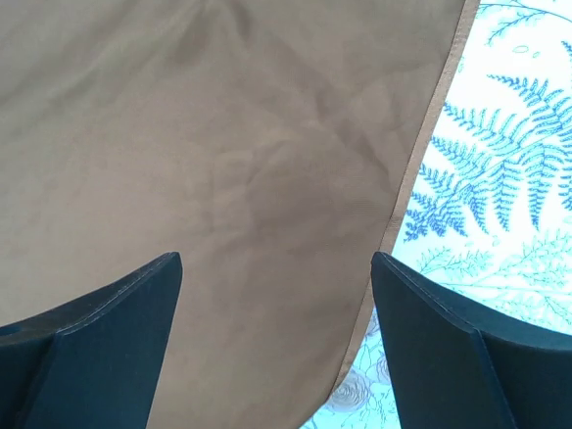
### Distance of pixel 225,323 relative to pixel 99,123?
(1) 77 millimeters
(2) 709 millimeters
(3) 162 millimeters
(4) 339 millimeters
(3)

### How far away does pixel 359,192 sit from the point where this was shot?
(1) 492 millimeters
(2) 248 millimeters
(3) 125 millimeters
(2)

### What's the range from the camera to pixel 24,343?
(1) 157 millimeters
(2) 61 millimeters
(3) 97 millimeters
(2)

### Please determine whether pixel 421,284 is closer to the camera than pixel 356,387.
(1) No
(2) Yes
(2)

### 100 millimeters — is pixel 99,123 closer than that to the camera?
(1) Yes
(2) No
(2)

